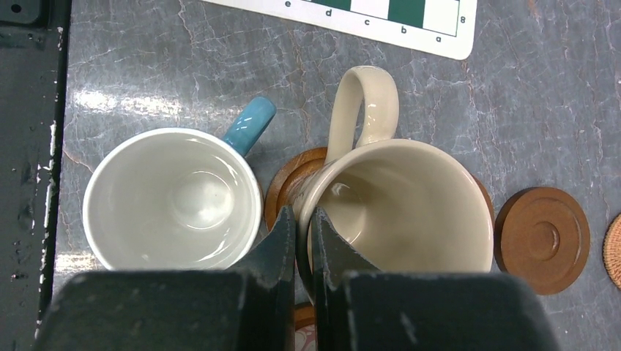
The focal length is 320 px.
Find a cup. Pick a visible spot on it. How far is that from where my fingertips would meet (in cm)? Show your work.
Where the fingertips would meet: pixel (306, 213), depth ≈ 14.9 cm
Cup: pixel (173, 201), depth ≈ 25.3 cm
Forward = object depth − fingertip depth = 25.3 − 14.9 = 10.4 cm
Right of the fingertips ≈ -10.7 cm
Down from the fingertips ≈ 0.3 cm
Total distance = √(forward² + right² + down²) = √(10.4² + (-10.7)² + 0.3²) = 14.9 cm
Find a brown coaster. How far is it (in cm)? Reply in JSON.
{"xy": [542, 237], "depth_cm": 32.3}
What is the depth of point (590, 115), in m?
0.345
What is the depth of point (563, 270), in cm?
32.3
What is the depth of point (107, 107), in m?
0.247
